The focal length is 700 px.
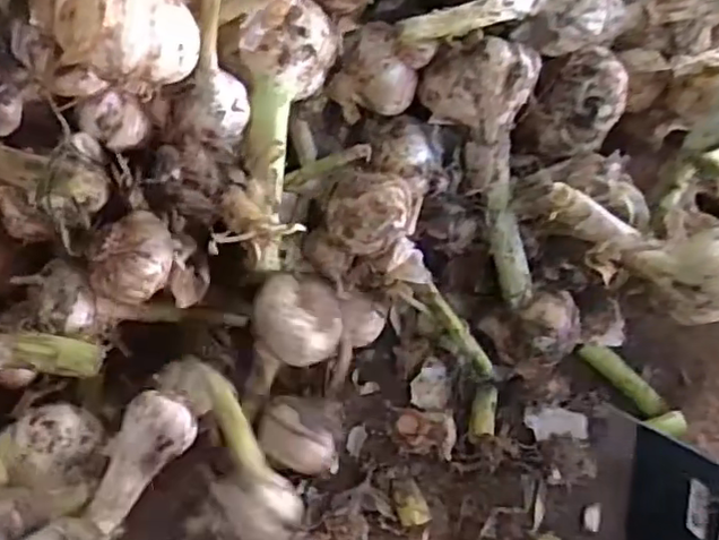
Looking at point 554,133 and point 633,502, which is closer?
point 633,502

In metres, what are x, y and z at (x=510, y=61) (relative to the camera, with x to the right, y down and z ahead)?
(0.069, -0.098, 0.362)

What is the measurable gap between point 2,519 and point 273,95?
22.9 cm

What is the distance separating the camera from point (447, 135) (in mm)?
390

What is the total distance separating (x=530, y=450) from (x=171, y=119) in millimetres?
284

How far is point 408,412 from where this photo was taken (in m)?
0.425

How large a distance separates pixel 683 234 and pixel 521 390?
0.400 feet

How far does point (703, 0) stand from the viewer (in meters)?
0.435

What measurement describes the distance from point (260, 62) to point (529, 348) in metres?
0.212

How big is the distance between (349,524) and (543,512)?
4.58 inches

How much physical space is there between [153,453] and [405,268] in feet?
0.518

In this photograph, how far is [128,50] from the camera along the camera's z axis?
0.248m

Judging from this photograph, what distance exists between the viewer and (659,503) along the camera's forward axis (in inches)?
11.47

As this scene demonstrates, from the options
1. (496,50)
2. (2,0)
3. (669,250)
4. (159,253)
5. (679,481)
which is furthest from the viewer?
(669,250)

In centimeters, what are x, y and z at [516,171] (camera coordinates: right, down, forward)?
(8.6, -5.5, 42.8)

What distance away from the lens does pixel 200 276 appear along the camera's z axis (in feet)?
1.175

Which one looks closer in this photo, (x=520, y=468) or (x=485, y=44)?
(x=485, y=44)

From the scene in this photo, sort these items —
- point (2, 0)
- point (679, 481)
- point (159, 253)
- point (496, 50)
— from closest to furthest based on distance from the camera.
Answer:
1. point (2, 0)
2. point (679, 481)
3. point (159, 253)
4. point (496, 50)

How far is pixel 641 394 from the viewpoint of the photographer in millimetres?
447

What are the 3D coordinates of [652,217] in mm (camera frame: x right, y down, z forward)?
(158, -27, 421)

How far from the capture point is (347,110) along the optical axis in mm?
378

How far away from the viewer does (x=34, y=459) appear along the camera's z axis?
32.4 cm
